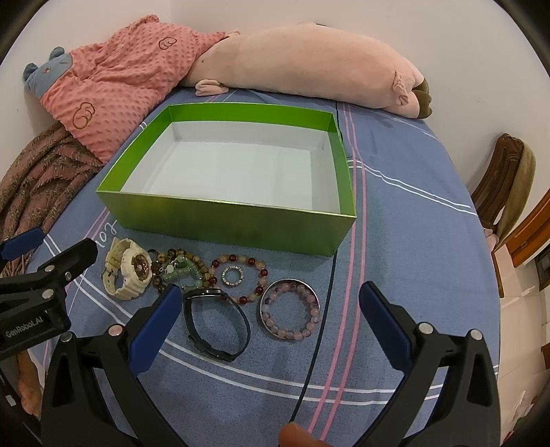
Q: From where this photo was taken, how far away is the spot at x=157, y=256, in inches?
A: Somewhere near 8.4 in.
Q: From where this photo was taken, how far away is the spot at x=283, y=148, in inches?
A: Somewhere near 13.1 in.
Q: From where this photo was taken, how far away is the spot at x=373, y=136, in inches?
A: Somewhere near 15.3 in.
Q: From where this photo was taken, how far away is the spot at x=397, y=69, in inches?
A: Somewhere near 13.8 in.
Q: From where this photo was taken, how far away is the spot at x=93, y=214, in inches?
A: Somewhere near 9.5 in.
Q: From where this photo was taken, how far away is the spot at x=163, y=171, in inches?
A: Somewhere near 11.5 in.
